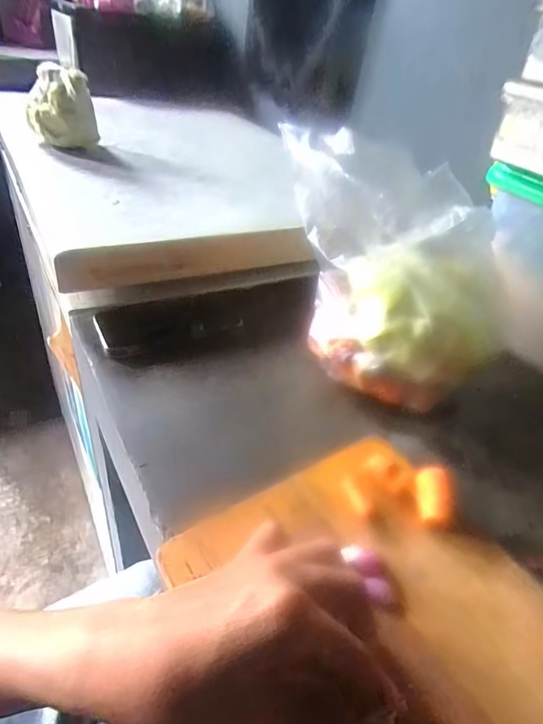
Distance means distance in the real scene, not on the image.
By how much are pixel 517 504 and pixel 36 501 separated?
1211mm

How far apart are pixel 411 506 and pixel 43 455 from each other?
50.66 inches

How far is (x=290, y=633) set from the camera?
0.195 m

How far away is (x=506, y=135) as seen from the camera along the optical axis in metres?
0.434

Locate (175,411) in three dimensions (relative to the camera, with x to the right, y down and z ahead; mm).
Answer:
(-84, 43, 397)

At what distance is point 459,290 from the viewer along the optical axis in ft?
1.266

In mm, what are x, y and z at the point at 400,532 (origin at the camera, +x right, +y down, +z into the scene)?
(86, 114, 303)

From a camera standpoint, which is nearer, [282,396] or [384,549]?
[384,549]

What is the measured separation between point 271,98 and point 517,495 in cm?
111.1

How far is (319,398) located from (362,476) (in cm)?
11.1

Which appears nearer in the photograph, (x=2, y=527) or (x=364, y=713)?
(x=364, y=713)

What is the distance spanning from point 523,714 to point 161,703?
186 millimetres

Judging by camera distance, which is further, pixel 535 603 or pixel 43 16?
pixel 43 16

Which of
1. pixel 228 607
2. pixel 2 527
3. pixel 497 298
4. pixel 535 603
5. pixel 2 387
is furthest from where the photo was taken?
pixel 2 387

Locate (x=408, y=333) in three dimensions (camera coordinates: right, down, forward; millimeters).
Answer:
(116, -24, 385)

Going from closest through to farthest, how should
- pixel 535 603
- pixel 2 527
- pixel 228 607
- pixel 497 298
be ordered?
pixel 228 607, pixel 535 603, pixel 497 298, pixel 2 527

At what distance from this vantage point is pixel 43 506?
3.938 feet

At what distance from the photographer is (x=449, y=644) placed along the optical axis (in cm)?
25.6

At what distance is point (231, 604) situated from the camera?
20.6 cm

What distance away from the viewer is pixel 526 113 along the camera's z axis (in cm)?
40.9

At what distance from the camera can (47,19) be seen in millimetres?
1225

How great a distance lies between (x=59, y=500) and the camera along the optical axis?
1210 millimetres

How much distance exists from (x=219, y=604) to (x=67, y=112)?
2.462 feet
